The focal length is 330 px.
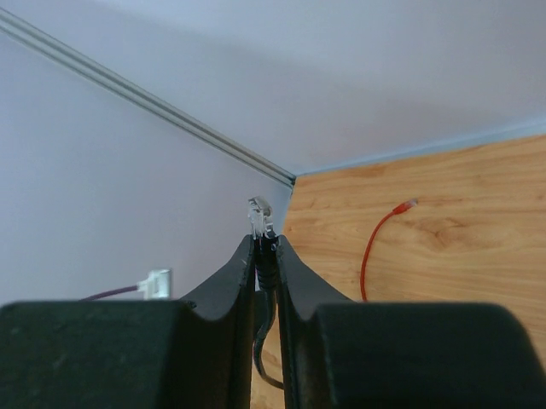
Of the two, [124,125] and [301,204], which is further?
[301,204]

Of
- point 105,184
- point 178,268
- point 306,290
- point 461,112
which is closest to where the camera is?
point 306,290

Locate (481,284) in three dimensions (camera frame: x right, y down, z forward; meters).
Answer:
(0.291, 0.112, 0.448)

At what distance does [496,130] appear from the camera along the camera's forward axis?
50.7cm

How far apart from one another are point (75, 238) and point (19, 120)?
24.8cm

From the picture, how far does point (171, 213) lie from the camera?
2.542 ft

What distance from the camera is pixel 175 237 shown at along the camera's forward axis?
778 millimetres

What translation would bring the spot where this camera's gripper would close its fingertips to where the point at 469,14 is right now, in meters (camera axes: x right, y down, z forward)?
(0.215, -0.222, 0.198)

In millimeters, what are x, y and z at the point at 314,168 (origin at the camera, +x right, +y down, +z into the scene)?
(118, -90, 863)

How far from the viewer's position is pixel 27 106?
63.3 centimetres

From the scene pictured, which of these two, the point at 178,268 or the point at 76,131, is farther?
the point at 178,268

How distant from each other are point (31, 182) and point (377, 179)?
2.239 ft

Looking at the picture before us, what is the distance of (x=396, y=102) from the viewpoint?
51.9cm

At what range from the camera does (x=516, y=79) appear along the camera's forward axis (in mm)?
408

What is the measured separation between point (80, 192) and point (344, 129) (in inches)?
21.56

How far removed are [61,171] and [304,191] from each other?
551 millimetres

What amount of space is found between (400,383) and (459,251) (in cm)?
53.6

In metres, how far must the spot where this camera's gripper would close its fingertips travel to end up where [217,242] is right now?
0.70

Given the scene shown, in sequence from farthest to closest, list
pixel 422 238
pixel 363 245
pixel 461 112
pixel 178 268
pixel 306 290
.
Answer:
pixel 178 268 > pixel 363 245 > pixel 422 238 > pixel 461 112 > pixel 306 290

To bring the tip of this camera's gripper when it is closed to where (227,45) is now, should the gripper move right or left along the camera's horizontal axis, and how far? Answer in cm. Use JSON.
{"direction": "left", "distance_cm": 6.4}

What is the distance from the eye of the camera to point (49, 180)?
647 mm

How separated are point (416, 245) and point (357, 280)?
132mm

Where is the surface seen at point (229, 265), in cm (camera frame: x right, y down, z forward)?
(-1.3, 2.1, 10.9)

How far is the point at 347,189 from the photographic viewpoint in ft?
2.41

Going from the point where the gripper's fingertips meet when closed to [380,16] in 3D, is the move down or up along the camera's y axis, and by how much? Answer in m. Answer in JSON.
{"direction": "up", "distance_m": 0.238}

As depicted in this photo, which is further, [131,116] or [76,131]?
[131,116]

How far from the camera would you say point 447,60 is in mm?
413
